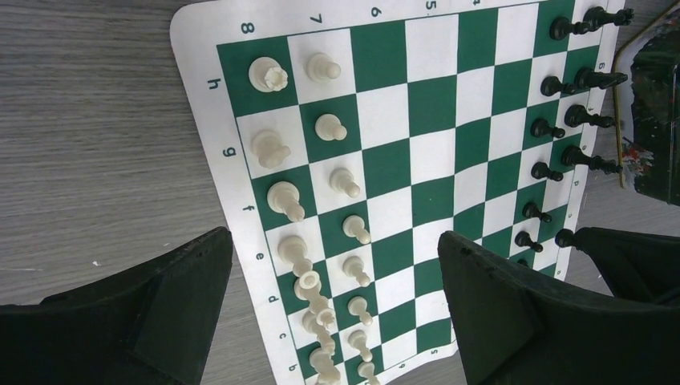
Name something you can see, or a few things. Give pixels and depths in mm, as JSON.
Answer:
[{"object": "white rows", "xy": [273, 76], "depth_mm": 164}]

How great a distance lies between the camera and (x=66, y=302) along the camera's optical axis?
0.070 metres

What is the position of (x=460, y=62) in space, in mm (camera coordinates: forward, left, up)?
(233, -81, 89)

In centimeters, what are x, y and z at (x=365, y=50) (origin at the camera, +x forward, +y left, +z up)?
(20.3, -1.5, 8.5)

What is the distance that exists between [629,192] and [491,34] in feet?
0.964

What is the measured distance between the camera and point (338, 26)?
192 mm

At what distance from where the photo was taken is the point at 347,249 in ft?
0.836

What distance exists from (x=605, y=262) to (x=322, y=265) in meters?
0.240

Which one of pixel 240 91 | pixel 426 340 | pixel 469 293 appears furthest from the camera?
pixel 426 340

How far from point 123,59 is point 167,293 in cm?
12.3

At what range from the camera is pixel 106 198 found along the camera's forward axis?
17.8cm

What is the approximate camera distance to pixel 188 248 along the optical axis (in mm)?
115

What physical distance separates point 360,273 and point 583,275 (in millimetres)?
329

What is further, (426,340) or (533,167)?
(426,340)

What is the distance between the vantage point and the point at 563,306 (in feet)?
0.219

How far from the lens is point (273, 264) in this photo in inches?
9.20

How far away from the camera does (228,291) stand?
0.229 meters

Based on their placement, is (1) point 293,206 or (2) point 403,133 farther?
(2) point 403,133
